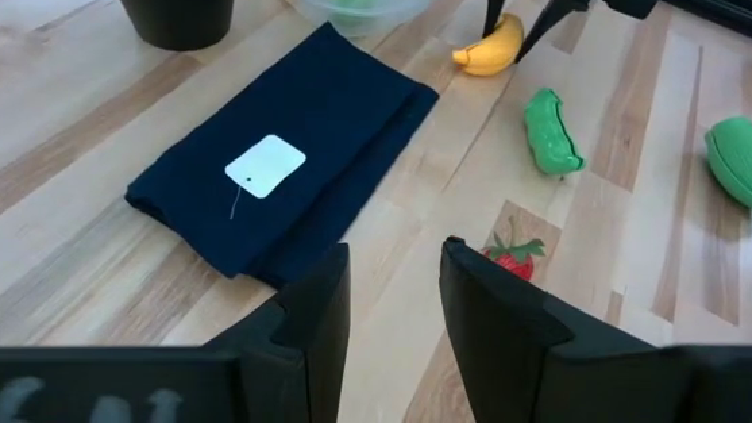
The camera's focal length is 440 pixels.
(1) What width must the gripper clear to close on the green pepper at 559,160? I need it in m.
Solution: Approximately 0.028m
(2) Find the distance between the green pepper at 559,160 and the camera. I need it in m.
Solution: Approximately 0.329m
